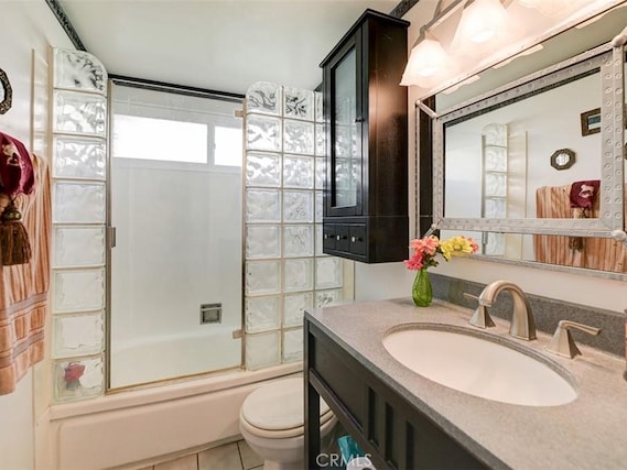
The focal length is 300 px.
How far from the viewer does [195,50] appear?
5.28 feet

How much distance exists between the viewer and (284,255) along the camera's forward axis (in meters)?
1.79

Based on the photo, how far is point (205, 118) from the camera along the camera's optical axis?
224 centimetres

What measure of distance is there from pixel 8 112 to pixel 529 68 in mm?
1747

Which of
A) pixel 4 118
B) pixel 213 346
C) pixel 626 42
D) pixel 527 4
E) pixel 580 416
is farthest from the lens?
pixel 213 346

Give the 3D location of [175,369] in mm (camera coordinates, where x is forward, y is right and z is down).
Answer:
(1978, -937, 913)

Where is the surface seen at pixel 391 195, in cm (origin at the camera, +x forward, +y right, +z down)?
(127, 33, -17)

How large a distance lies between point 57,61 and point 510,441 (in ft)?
6.69

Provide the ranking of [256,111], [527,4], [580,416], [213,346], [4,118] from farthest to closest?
[213,346] > [256,111] > [4,118] > [527,4] > [580,416]

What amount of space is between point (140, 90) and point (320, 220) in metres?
1.53

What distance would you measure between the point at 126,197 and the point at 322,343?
1884mm

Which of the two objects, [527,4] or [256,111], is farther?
[256,111]

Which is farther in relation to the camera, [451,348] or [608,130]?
[451,348]

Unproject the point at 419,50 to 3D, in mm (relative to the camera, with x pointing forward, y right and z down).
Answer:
(1141, 402, -706)

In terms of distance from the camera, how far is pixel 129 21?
1383mm

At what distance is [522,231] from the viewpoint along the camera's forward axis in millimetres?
912

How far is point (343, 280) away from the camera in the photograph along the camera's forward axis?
1.96m

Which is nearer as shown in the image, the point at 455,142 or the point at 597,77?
the point at 597,77

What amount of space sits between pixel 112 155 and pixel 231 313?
4.55 ft

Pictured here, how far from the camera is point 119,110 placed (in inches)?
77.2

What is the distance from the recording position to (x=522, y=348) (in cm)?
76

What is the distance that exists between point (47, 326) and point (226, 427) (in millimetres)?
1013

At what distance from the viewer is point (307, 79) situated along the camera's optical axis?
1949mm
